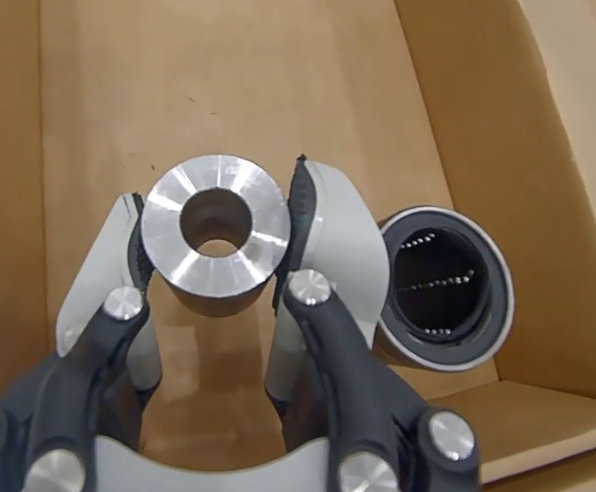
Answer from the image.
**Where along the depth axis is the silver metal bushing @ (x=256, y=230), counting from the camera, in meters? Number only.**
0.107

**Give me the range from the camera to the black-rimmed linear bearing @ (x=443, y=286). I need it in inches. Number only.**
6.0

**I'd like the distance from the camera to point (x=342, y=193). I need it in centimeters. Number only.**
11.0

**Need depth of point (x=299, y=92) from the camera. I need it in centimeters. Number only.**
21.5

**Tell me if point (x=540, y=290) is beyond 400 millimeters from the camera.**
no

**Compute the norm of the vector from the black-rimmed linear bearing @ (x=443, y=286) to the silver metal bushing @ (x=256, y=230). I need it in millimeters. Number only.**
78

